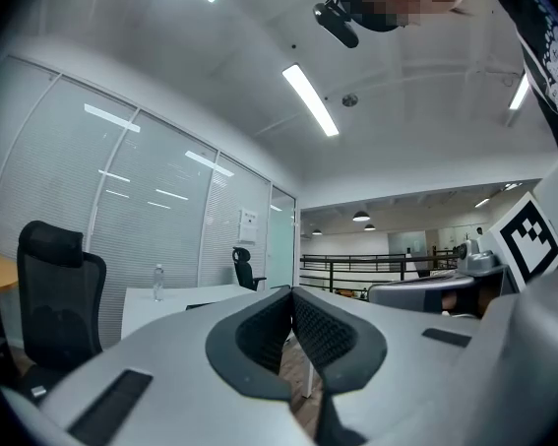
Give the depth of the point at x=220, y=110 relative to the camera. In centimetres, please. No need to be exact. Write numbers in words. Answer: One hundred seventy-eight centimetres
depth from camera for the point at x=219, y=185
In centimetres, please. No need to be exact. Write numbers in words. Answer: One hundred seventy-eight centimetres
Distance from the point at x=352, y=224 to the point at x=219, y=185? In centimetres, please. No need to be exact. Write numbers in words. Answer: Five hundred sixteen centimetres
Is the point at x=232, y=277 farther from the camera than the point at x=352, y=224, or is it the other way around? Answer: The point at x=352, y=224
